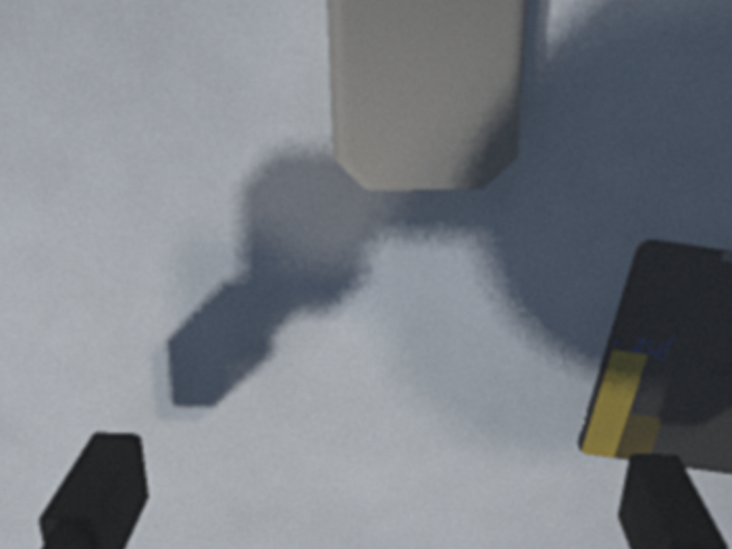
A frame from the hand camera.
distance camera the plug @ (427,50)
About 12.0 cm.
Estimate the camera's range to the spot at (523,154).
The spot at (523,154) sits about 13.7 cm away.
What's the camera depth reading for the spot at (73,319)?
15.5 cm.
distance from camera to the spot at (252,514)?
I'd say 17.6 cm.
